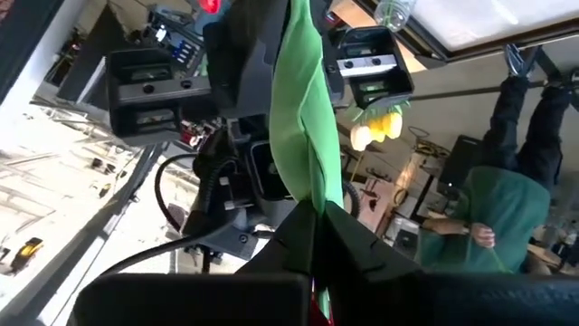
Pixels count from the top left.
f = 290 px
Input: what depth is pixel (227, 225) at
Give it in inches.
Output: ~9.0 in
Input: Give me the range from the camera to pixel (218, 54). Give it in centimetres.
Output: ~15.8 cm
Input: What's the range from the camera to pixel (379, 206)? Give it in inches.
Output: ~204.7 in
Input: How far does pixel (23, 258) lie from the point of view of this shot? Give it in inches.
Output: ~118.9 in
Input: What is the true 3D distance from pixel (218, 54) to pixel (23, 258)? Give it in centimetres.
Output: ~410.1 cm
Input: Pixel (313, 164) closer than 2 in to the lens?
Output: no
